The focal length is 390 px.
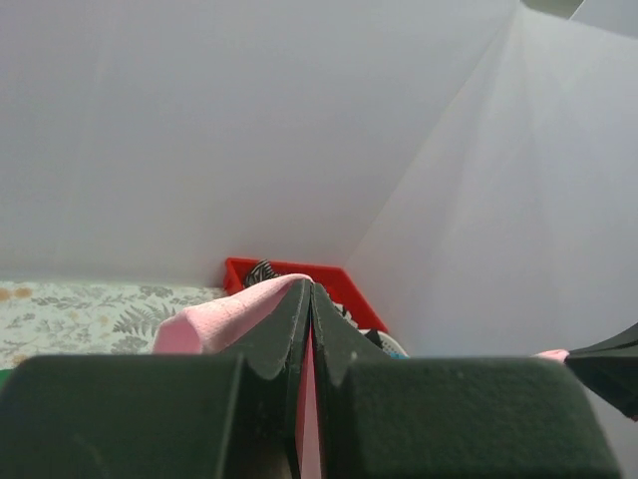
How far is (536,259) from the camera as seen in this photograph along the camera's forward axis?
34.18 inches

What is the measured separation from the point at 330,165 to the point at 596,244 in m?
0.621

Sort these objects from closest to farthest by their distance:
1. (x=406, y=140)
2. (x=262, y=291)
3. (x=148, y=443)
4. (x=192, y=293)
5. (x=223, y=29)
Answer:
(x=148, y=443) < (x=262, y=291) < (x=223, y=29) < (x=192, y=293) < (x=406, y=140)

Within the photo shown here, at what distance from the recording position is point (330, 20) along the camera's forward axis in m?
0.799

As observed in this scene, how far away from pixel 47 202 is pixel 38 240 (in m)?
0.097

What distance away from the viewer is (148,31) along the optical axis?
2.187ft

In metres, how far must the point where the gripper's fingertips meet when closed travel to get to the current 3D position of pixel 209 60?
0.722

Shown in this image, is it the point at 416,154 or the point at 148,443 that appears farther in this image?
the point at 416,154

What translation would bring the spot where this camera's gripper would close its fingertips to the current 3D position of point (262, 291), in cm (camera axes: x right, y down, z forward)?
(-1.8, 0.1, 0.5)

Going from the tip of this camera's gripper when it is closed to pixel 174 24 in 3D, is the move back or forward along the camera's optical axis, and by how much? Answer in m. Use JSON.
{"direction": "forward", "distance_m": 0.530}

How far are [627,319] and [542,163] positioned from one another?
1.199 feet

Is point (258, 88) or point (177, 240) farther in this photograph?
point (177, 240)

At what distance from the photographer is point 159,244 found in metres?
0.940

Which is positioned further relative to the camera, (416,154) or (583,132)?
(416,154)

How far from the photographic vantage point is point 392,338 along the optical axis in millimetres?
1115

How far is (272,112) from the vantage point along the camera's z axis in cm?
86.7

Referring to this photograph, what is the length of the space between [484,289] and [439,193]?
29.1cm

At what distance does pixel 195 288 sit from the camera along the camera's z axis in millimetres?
1028

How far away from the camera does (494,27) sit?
0.987 meters

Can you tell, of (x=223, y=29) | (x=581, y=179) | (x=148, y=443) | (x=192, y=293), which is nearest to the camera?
(x=148, y=443)

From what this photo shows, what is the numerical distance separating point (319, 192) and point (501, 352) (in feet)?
1.974

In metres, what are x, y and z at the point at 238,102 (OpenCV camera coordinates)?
(-0.152, -0.295, 0.817)

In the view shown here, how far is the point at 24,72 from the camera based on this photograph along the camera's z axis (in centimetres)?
62.3

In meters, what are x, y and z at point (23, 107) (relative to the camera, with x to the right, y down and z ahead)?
(-0.486, -0.229, 0.651)

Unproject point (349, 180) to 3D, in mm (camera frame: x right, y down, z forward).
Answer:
(107, -176, 1097)

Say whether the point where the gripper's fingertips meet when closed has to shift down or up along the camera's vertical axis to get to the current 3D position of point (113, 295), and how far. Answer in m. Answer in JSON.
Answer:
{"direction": "down", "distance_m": 0.101}
